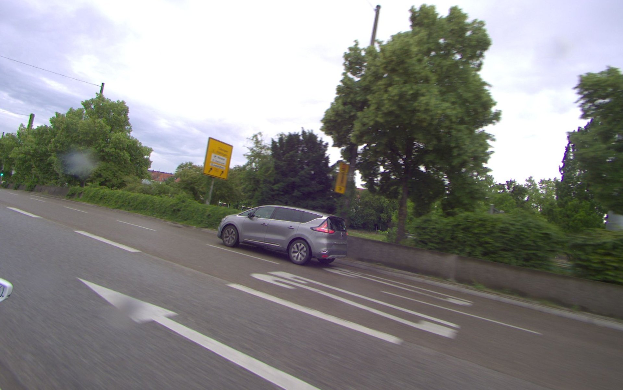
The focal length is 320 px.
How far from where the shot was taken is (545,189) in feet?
217

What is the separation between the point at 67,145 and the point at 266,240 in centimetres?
2677

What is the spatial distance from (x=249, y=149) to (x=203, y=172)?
9.92 feet

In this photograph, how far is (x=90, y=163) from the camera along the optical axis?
2826 centimetres

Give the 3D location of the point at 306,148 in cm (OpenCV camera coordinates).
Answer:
(-34, -272, 1624)

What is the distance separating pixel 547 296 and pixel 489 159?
675 centimetres

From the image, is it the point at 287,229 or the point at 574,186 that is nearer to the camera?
the point at 287,229

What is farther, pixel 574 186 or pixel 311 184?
pixel 574 186

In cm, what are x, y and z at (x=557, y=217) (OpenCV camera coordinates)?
(2835, 155, 3707)

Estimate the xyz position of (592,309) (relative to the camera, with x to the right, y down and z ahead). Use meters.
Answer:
(7.44, 2.69, 8.52)

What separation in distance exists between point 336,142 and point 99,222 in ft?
34.1

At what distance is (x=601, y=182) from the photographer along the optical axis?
11234 mm

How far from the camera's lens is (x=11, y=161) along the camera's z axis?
46709mm

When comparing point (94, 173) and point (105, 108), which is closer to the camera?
point (94, 173)

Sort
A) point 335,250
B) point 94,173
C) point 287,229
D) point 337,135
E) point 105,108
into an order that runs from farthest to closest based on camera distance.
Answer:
point 105,108, point 94,173, point 337,135, point 287,229, point 335,250

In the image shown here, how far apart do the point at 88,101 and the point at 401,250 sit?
31.6 m

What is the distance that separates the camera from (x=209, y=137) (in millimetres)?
17567

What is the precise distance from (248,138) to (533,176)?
72.5 metres

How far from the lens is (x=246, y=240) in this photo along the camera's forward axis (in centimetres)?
1060

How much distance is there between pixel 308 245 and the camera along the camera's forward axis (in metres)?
9.32

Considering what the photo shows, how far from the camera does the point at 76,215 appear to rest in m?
13.1

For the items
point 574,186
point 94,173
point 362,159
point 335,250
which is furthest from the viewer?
point 574,186

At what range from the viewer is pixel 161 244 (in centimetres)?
902
